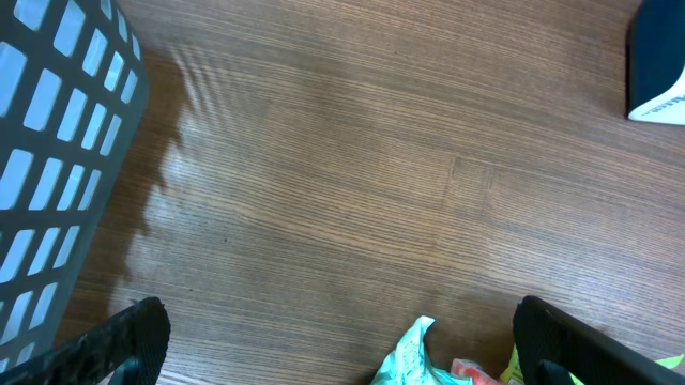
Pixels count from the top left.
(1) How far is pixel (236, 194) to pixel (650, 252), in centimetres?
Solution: About 37 centimetres
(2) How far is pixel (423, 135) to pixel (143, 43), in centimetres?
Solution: About 24 centimetres
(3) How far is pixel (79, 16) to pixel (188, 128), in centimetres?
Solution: About 11 centimetres
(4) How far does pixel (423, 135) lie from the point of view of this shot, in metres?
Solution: About 0.30 metres
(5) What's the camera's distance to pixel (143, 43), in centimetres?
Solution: About 28 centimetres
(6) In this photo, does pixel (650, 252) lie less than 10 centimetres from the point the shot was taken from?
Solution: No
